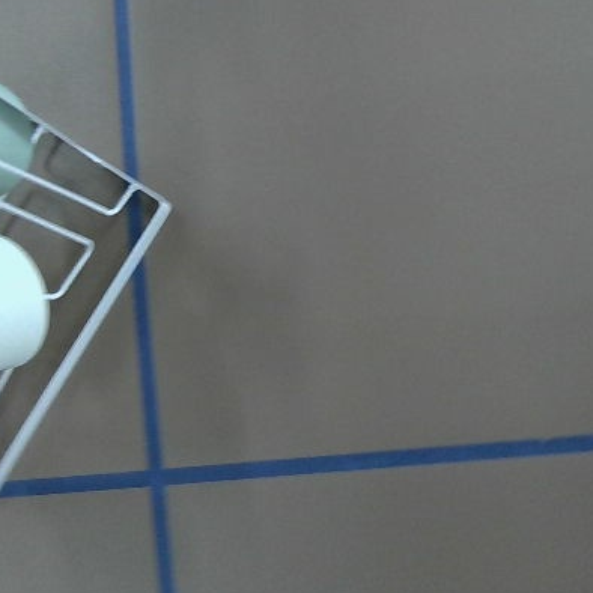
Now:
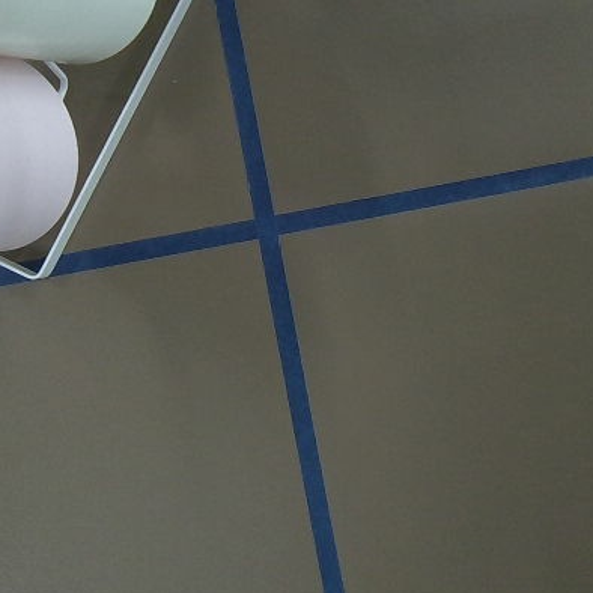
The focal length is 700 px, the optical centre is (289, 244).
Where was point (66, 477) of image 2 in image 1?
out of view
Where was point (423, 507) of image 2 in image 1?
out of view
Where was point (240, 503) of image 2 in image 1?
out of view
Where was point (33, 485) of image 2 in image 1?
out of view
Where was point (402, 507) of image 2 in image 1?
out of view
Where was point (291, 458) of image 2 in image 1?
out of view
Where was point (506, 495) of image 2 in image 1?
out of view
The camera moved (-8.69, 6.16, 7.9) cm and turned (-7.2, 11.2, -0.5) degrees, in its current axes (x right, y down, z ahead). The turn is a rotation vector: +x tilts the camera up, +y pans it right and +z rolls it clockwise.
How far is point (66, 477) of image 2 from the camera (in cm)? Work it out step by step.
Match in image 1: out of view, so can't triangulate
Estimated depth: about 34.7 cm
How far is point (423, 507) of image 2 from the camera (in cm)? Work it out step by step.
Match in image 1: out of view, so can't triangulate
Estimated depth: about 34.8 cm
